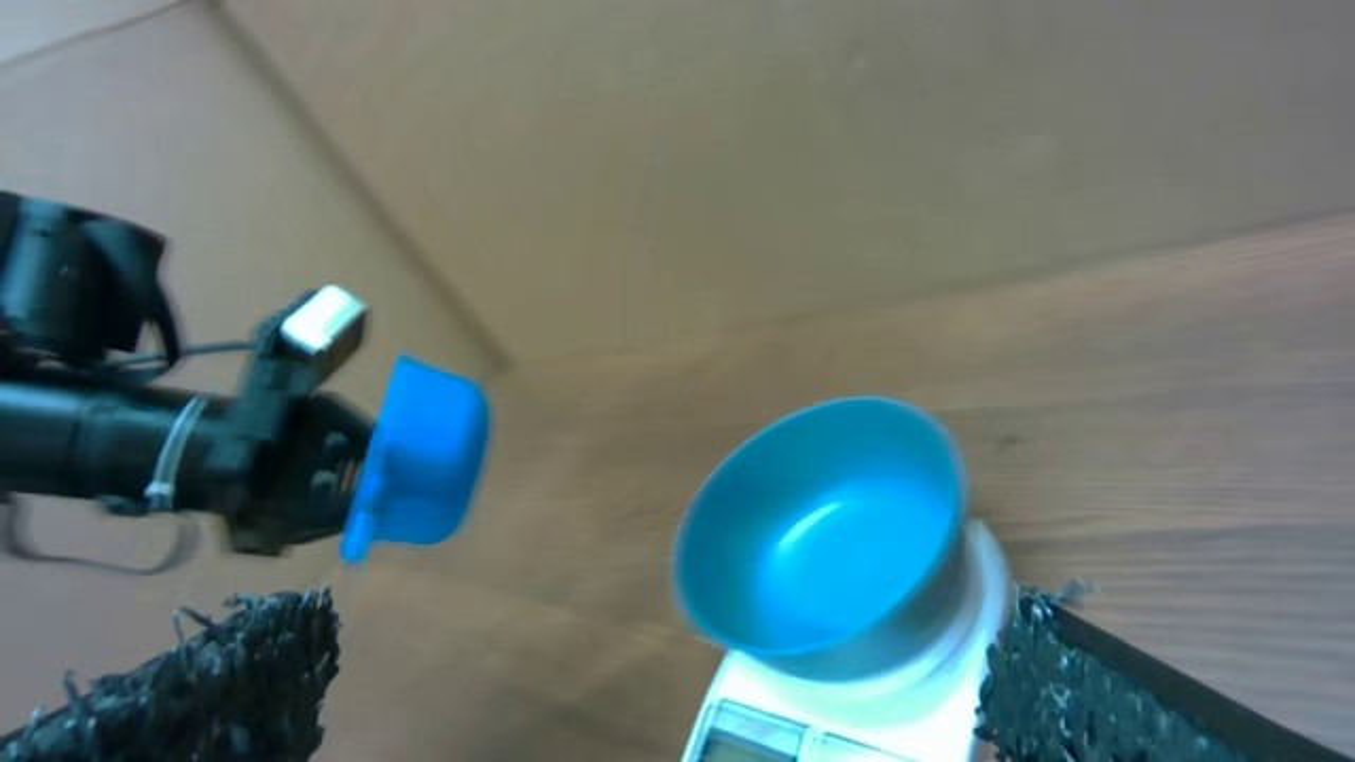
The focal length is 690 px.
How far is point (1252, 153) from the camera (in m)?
0.45
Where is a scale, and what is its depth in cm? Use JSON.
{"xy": [896, 716], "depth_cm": 34.2}
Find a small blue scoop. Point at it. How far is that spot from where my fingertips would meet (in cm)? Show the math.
Where the fingertips would meet: pixel (669, 630), depth ≈ 9.5 cm
Small blue scoop: pixel (430, 437), depth ≈ 30.6 cm
Ahead = object depth - fingertip depth = 30.6 - 9.5 = 21.1 cm
Right of the fingertips ≈ -10.7 cm
Down from the fingertips ≈ -0.9 cm
Straight-line distance = √(ahead² + right² + down²) = √(21.1² + (-10.7)² + (-0.9)²) = 23.7 cm
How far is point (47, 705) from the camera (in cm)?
74.9
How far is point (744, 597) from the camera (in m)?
0.41
